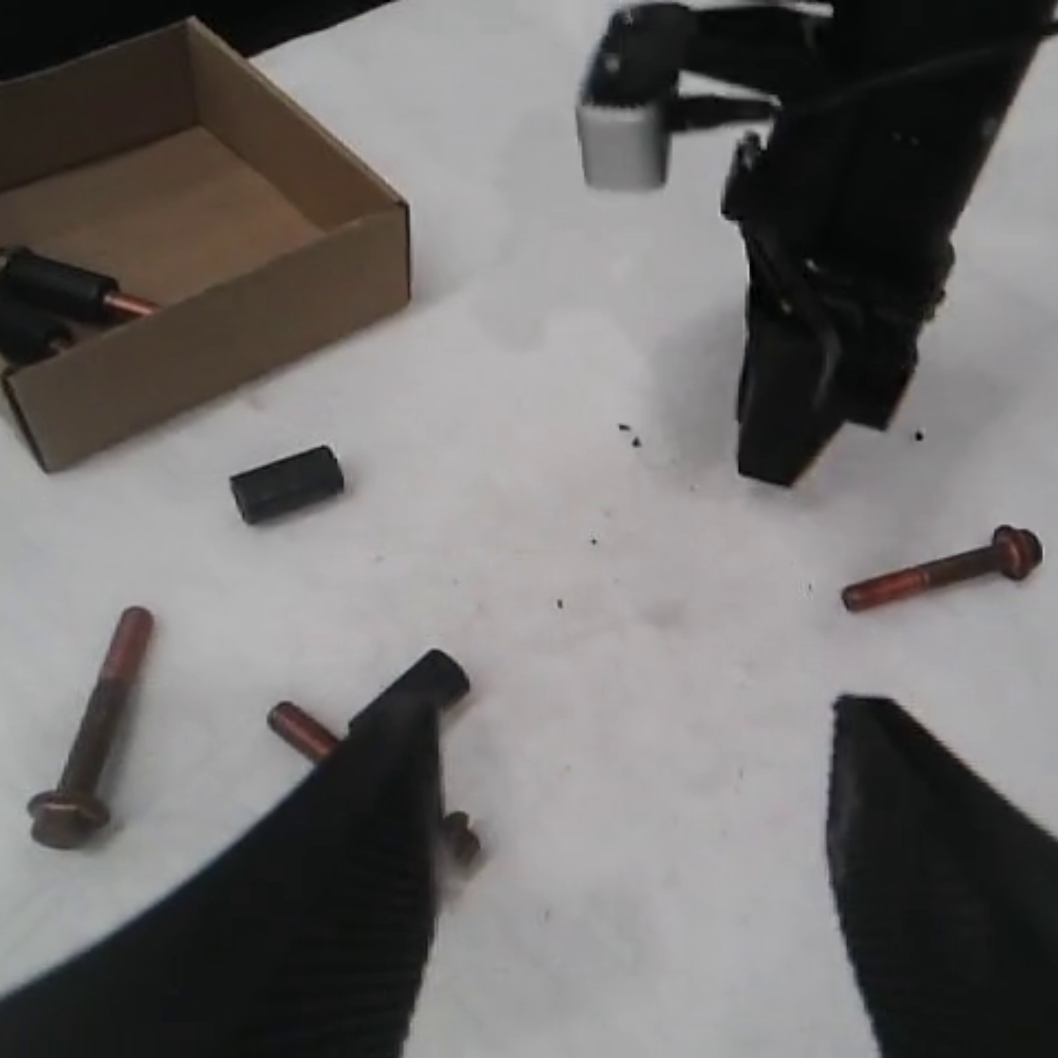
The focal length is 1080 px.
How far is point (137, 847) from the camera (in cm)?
29.6
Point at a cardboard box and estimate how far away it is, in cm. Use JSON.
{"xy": [150, 164], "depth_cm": 47.3}
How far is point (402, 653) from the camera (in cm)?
34.3
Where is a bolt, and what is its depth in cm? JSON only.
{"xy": [1012, 552], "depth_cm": 38.4}
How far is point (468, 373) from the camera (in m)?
0.423
